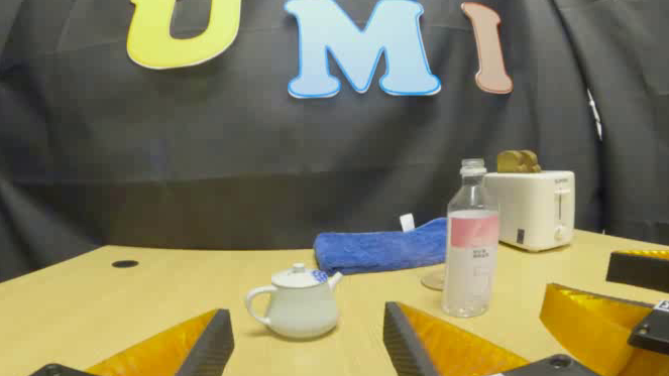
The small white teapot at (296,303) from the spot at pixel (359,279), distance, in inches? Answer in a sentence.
The spot at pixel (359,279) lies at a distance from the small white teapot at (296,303) of about 8.8 inches.
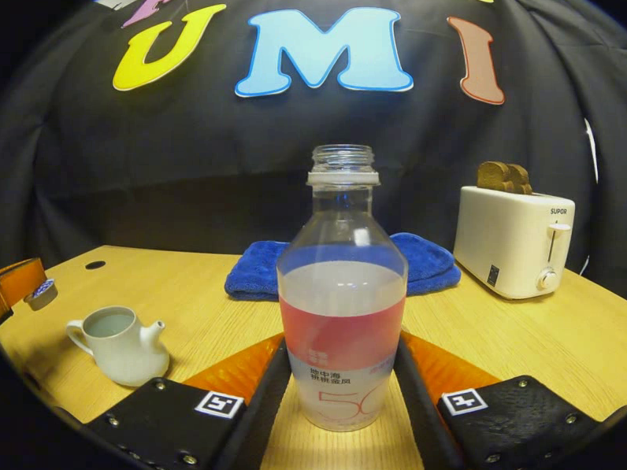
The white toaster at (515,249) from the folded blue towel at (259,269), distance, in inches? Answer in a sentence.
The folded blue towel at (259,269) lies at a distance from the white toaster at (515,249) of about 13.9 inches.
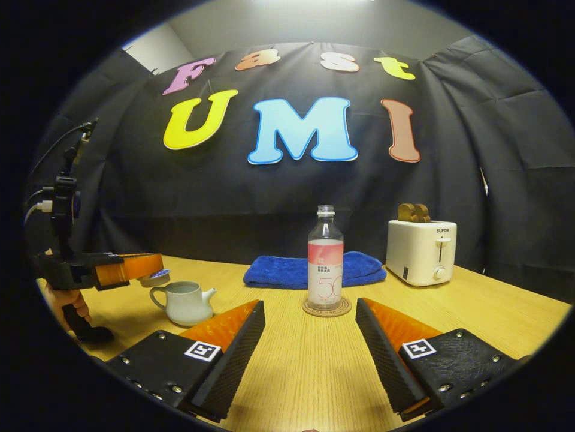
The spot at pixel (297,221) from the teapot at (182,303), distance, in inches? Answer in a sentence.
The teapot at (182,303) lies at a distance from the spot at pixel (297,221) of about 16.8 inches.
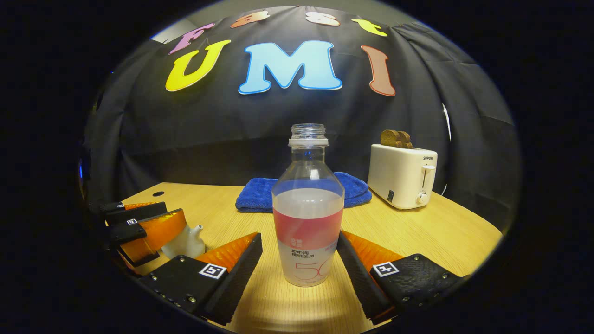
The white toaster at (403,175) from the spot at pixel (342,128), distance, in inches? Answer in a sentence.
The spot at pixel (342,128) lies at a distance from the white toaster at (403,175) of about 10.8 inches.
